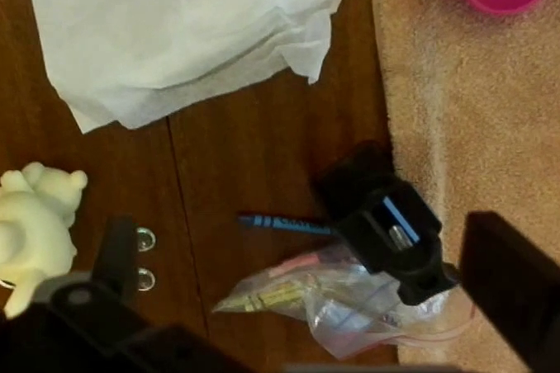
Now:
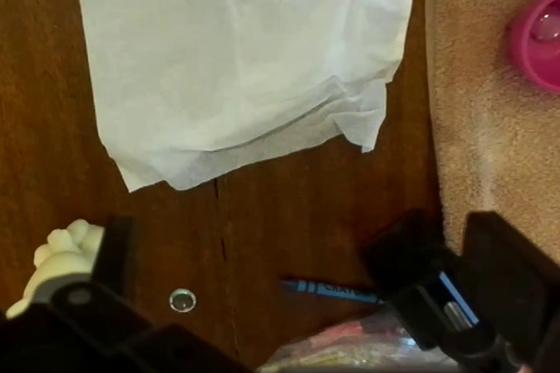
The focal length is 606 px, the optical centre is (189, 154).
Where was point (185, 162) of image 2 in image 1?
[135, 100]
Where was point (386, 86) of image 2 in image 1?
[331, 17]
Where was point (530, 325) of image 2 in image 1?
on the gripper
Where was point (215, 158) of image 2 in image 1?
[164, 95]
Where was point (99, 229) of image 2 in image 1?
[55, 173]
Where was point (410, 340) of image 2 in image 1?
[361, 266]
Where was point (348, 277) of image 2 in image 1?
[303, 210]
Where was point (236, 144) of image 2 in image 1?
[185, 81]
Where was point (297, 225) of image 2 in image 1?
[251, 160]
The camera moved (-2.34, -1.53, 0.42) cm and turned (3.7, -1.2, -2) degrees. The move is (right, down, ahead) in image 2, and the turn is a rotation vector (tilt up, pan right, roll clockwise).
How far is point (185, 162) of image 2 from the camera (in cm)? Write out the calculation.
Match in image 1: (135, 100)
Lens distortion: small
Without the rotation = (135, 100) rotated by (-3.7, 1.2, 2) degrees = (149, 138)
Parallax in x = 149 − 185 = -36 px
Pixels from centre = 149 − 189 = -40 px
Depth = (focal length × move right − pixels from centre × move ahead) ÷ parallax = (606 × (-2.34) − (-40) × 0.42) ÷ (-36) = (-1418.04 − (-16.8)) ÷ (-36) = -1401.24 ÷ (-36) = 38.9 cm
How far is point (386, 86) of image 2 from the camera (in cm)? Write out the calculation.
Match in image 1: (331, 17)
Lens distortion: small
Without the rotation = (331, 17) rotated by (-3.7, 1.2, 2) degrees = (347, 62)
Parallax in x = 347 − 386 = -39 px
Pixels from centre = 347 − 189 = 158 px
Depth = (focal length × move right − pixels from centre × move ahead) ÷ parallax = (606 × (-2.34) − 158 × 0.42) ÷ (-39) = (-1418.04 − 66.36) ÷ (-39) = -1484.4 ÷ (-39) = 38.1 cm
